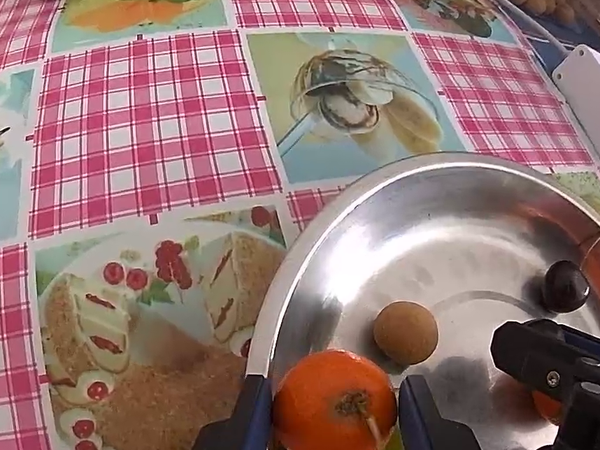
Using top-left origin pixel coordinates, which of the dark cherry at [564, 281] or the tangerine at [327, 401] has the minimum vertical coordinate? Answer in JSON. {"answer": "the dark cherry"}
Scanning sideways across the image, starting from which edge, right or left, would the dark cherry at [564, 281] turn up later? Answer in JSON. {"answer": "left"}
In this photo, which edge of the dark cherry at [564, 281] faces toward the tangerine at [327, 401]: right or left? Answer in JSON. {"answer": "left"}
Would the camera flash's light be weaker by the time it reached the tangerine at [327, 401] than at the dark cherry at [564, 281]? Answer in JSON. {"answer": "no"}
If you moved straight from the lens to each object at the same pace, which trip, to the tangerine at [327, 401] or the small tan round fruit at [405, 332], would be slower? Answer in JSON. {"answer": "the small tan round fruit"}
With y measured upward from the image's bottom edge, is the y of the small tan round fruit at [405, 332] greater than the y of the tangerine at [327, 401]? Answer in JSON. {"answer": "yes"}
